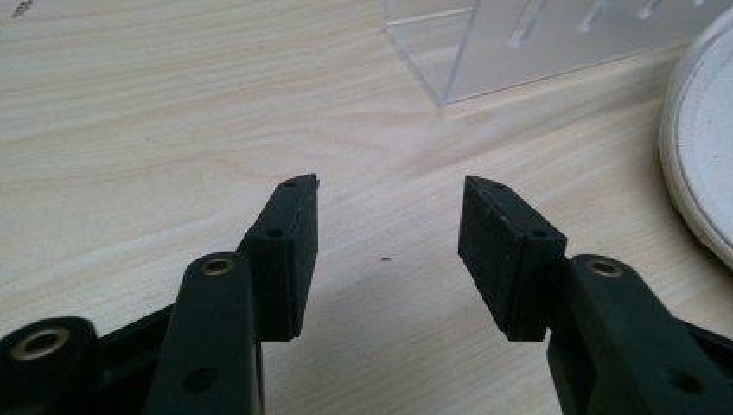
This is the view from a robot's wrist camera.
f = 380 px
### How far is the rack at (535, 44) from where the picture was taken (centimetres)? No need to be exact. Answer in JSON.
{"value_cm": 16}

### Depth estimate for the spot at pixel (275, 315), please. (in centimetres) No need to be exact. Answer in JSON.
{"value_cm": 8}

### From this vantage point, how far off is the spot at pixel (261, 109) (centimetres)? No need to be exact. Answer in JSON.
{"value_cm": 16}

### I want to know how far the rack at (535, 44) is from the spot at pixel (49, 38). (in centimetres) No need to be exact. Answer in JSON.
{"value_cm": 22}

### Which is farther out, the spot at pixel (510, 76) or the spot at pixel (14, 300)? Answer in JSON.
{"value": "spot at pixel (510, 76)"}

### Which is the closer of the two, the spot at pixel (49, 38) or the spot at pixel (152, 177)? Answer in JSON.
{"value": "spot at pixel (152, 177)"}

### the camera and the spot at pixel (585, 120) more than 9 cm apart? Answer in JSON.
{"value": true}

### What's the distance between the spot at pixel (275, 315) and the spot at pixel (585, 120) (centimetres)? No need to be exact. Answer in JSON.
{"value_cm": 17}

